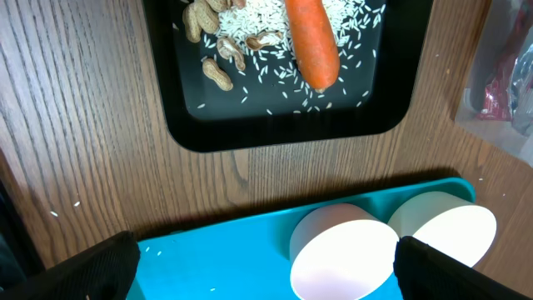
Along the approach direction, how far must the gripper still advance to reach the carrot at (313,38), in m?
0.131
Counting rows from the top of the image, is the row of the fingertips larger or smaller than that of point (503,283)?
Smaller
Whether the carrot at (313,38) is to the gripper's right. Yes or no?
Yes
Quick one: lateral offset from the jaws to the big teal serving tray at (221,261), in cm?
left by 5.1
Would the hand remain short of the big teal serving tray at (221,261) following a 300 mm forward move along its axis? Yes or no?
No
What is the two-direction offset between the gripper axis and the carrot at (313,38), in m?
right by 0.032, up by 0.060
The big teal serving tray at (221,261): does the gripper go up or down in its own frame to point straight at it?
down
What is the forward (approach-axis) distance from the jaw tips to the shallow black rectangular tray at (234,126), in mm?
144
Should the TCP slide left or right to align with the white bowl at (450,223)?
right
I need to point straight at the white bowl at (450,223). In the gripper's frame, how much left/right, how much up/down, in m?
right by 0.193, down by 0.120
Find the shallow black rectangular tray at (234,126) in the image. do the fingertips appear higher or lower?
Lower
